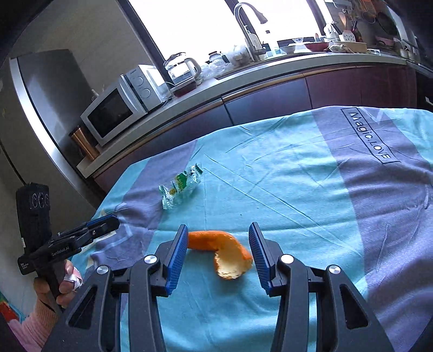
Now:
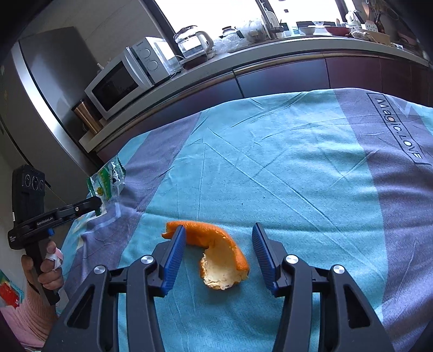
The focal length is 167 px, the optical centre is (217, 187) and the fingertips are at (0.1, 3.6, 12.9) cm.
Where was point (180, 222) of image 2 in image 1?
[193, 232]
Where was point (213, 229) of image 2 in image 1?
[222, 233]
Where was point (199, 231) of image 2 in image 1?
[210, 237]
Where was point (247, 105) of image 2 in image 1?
[237, 132]
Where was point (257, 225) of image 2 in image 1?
[253, 225]
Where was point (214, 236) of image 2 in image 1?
[223, 239]
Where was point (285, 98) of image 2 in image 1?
[270, 124]
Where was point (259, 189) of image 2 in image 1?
[253, 202]
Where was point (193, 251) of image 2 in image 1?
[206, 254]
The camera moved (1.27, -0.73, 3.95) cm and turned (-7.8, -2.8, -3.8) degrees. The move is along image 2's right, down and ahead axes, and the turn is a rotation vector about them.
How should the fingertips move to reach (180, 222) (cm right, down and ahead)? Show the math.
In image 1: (193, 232)
Lens distortion: small
Corrected for the turn = (193, 232) rotated by (7.8, 2.8, 3.8) degrees = (200, 207)
Shift in x = 200 - 180 = 20 px
Pixels from centre = 200 - 217 = -17 px
Depth = (focal length · move right - pixels from centre · move ahead) / shift = (167 · 1.27 - (-17) · 3.95) / 20 = (212.09 - (-67.15)) / 20 = 279.24 / 20 = 14.0 cm
Right of the camera = (x - centre x) · depth / focal length = (180 - 217) · 14.0 / 167 = -3.1 cm
Down from the camera = (y - centre y) · depth / focal length = (222 - 187) · 14.0 / 167 = 2.9 cm
From the fingertips = (right, down, depth) - fingertips = (-3.1, 2.9, 14.0) - (0.1, 3.6, 12.9) = (-3.2, -0.7, 1.1) cm
Would closing now pinch that exact spot? maybe
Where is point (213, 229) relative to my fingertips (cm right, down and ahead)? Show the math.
In image 1: (222, 233)
Lens distortion: small
Corrected for the turn = (222, 233) rotated by (7.8, 2.8, 3.8) degrees = (228, 210)
Shift in y = 210 - 229 = -19 px
Pixels from centre = 210 - 187 = 23 px
Depth = (focal length · move down - pixels from centre · move ahead) / shift = (167 · (-0.73) - 23 · 3.95) / (-19) = (-121.91 - 90.85) / (-19) = -212.76 / (-19) = 11.2 cm
Right of the camera = (x - centre x) · depth / focal length = (213 - 217) · 11.2 / 167 = -0.3 cm
Down from the camera = (y - centre y) · depth / focal length = (229 - 187) · 11.2 / 167 = 2.8 cm
From the fingertips = (right, down, depth) - fingertips = (-0.3, 2.8, 11.2) - (0.1, 3.6, 12.9) = (-0.4, -0.8, -1.7) cm
Would closing now pinch that exact spot? maybe
